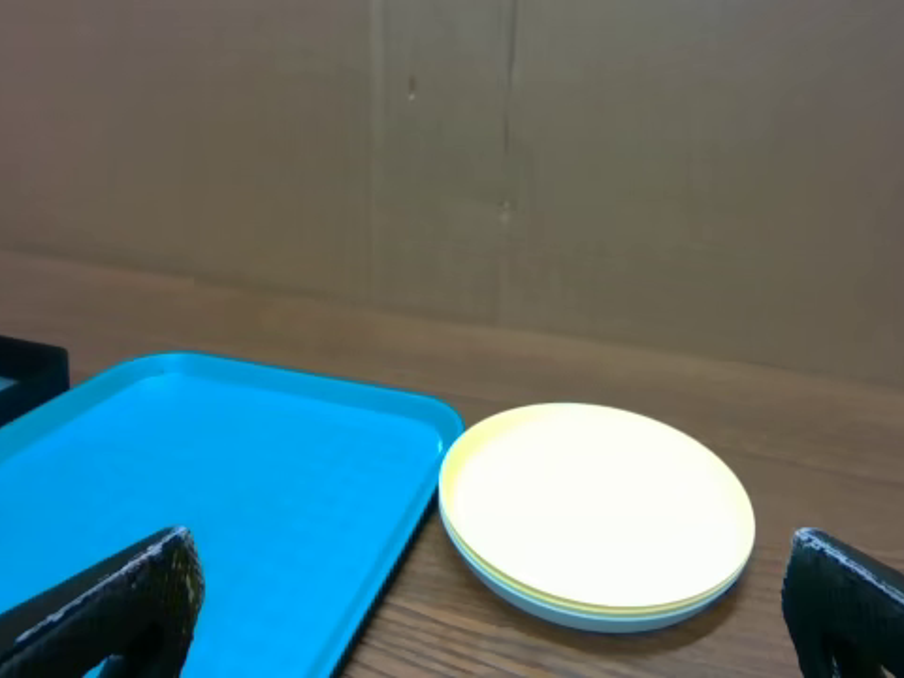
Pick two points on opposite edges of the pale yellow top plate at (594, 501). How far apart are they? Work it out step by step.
Physical size ≈ 18.0 cm
Edge pixels: (445, 465), (751, 548)
Size in the image = √((751 − 445)² + (548 − 465)²) = 317 px
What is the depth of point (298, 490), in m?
0.391
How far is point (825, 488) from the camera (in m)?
0.420
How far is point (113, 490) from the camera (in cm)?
38.1
